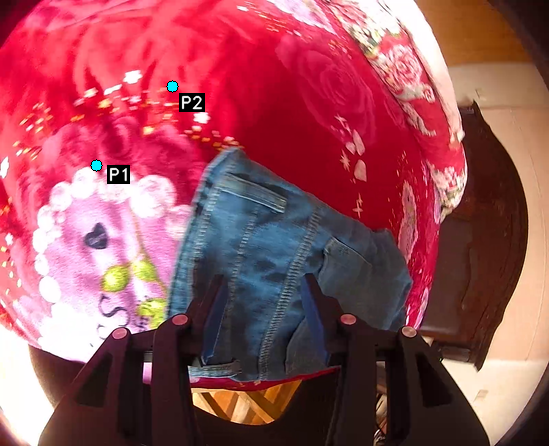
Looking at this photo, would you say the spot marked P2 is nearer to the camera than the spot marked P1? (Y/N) N
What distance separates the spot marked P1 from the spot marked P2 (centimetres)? 8.6
